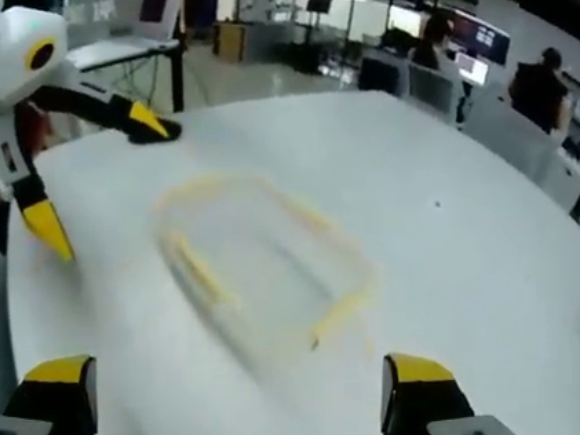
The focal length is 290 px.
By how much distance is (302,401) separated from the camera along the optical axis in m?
0.20

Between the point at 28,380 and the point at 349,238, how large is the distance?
337mm

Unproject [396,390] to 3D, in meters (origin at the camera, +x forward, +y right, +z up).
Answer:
(0.080, 0.038, -0.056)

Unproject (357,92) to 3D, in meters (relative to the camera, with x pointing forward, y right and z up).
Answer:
(0.960, 0.255, 0.440)

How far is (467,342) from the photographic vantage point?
258mm

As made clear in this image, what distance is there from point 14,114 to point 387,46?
4799 millimetres

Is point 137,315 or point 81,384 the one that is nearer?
point 81,384

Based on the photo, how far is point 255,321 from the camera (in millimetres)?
246

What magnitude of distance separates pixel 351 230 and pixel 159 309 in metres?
0.24

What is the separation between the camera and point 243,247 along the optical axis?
31.2 cm

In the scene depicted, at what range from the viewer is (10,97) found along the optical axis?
120mm

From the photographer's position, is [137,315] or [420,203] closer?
[137,315]

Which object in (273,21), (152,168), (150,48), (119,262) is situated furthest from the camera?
(273,21)

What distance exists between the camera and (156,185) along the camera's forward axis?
371 mm

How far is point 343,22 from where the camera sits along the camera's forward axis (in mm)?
4268

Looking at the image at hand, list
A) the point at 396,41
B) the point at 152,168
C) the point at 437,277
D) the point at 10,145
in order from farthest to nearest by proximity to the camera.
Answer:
the point at 396,41 → the point at 152,168 → the point at 437,277 → the point at 10,145

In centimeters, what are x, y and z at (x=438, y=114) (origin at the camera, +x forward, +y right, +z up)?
(165.3, 99.9, 65.6)

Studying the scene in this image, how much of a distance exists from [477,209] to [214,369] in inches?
20.43

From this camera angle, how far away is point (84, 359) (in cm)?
7.9

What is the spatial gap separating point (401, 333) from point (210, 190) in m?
0.29

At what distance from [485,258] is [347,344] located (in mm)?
287

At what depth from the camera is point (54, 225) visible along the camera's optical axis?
15.0cm

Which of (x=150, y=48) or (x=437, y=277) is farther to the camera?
(x=150, y=48)
